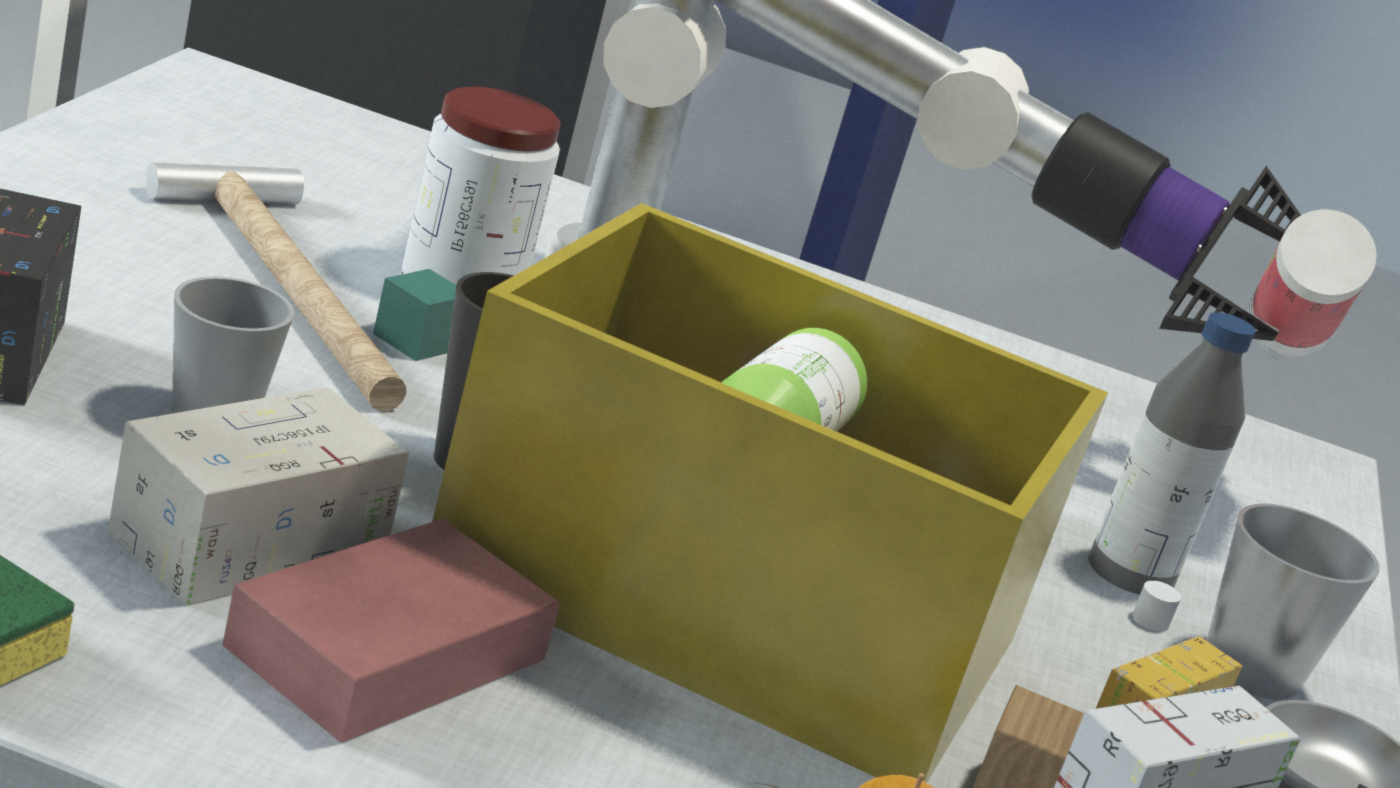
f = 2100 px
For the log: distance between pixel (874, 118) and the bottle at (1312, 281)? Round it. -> A string stretched from pixel (874, 118) to the bottle at (1312, 281) would measure 1.9 meters.
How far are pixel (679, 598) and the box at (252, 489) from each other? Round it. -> The distance separating pixel (679, 598) and the box at (252, 489) is roughly 0.2 meters.
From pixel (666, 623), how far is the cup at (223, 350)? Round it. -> Pixel (666, 623) and the cup at (223, 350) are 0.3 meters apart.
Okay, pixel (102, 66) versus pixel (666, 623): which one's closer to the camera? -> Comparing pixel (102, 66) with pixel (666, 623), the nearer to the camera is pixel (666, 623).
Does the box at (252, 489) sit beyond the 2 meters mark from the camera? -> no
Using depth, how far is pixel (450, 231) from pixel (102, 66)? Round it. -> The 3D distance between pixel (450, 231) and pixel (102, 66) comes to 3.2 meters.
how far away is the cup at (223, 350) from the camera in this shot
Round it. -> The cup at (223, 350) has a depth from the camera of 1.2 meters.
